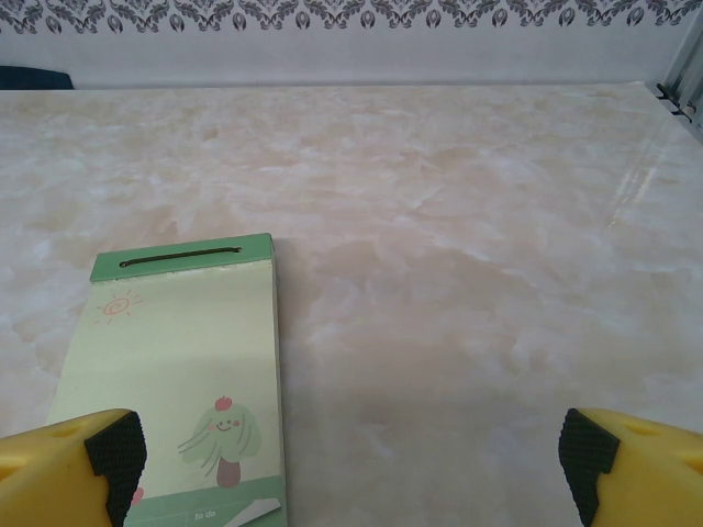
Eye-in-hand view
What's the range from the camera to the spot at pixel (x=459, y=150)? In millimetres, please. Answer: 316 millimetres or so.
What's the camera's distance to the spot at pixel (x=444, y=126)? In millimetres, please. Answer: 339 millimetres, roughly.
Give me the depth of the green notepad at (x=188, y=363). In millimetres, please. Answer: 183 millimetres.
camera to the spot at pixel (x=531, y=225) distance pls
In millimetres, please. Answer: It's roughly 260 millimetres from the lens.
